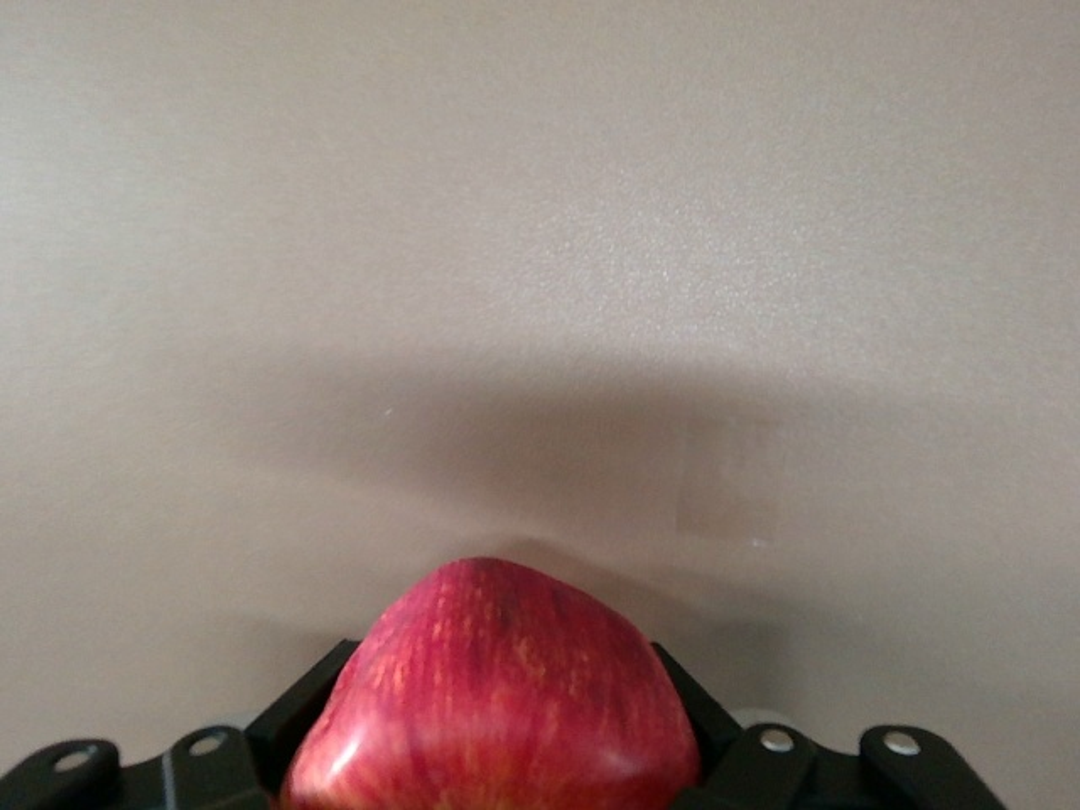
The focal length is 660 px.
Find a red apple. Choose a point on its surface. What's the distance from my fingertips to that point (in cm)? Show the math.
Where the fingertips would meet: at (504, 659), depth: about 16.4 cm
Red apple: at (500, 691), depth: about 8.8 cm
Ahead = object depth - fingertip depth = 8.8 - 16.4 = -7.6 cm
Right of the fingertips: about 0.4 cm
Down from the fingertips: about -2.5 cm
Straight-line distance = sqrt(ahead^2 + right^2 + down^2) = sqrt((-7.6)^2 + 0.4^2 + (-2.5)^2) = 8.0 cm
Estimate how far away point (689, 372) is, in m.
0.152
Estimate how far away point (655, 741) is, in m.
0.092
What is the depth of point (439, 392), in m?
0.160
